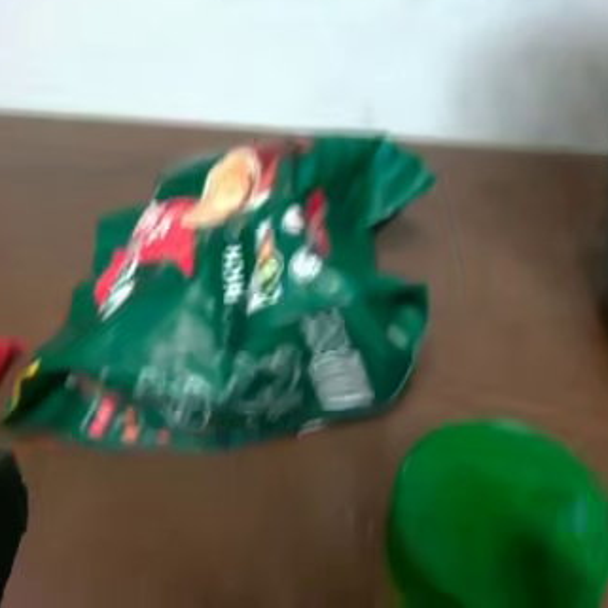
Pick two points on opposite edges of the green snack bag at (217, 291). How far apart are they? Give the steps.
True span: about 15.7 cm
Edge pixels: (217, 156), (217, 447)
Apparent span = 447 - 156 = 291 px
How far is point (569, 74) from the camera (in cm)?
55.1
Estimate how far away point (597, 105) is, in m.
0.562
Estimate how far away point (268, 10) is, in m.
0.565
